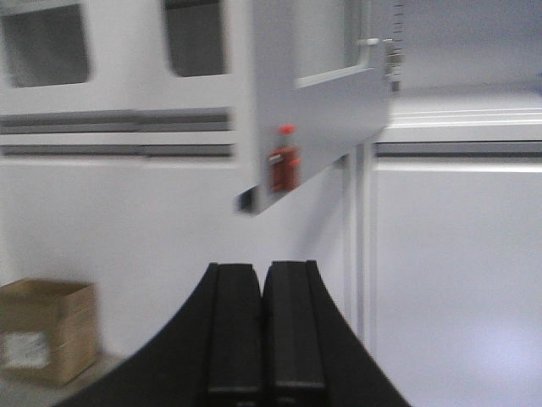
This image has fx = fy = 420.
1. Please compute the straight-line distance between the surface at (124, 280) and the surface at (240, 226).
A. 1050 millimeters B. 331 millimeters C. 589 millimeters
B
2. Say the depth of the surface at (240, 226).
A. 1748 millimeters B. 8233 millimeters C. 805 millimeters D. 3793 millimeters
C
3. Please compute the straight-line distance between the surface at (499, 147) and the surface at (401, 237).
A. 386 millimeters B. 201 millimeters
B
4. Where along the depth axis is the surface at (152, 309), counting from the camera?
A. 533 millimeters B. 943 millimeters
B
